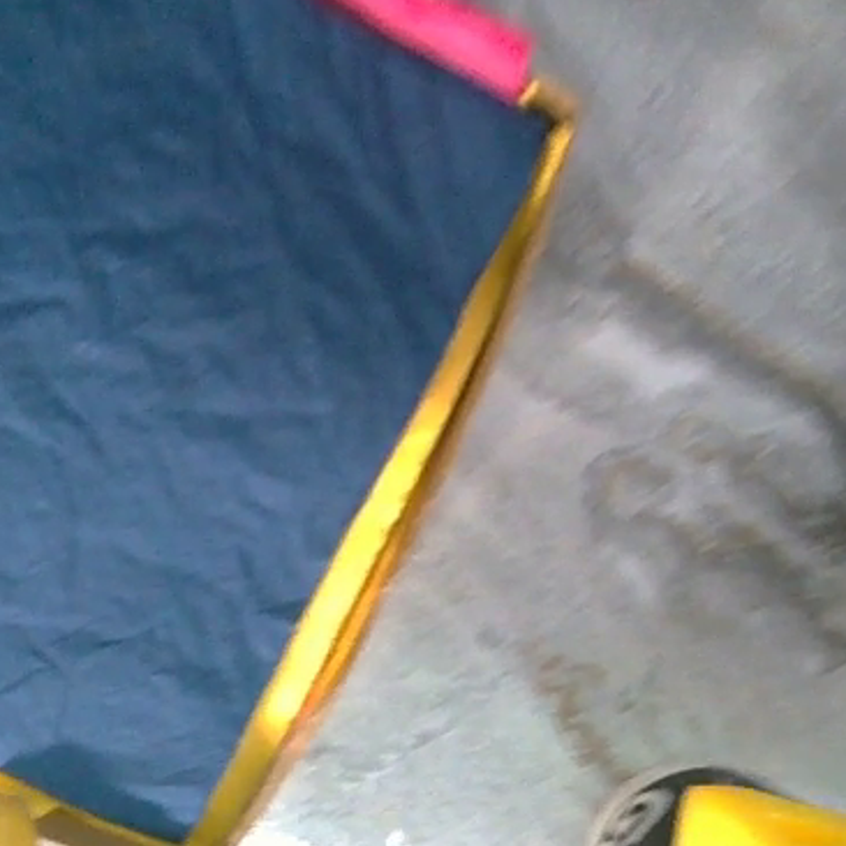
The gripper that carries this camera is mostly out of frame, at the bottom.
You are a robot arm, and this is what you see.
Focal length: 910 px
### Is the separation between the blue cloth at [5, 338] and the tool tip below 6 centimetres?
no

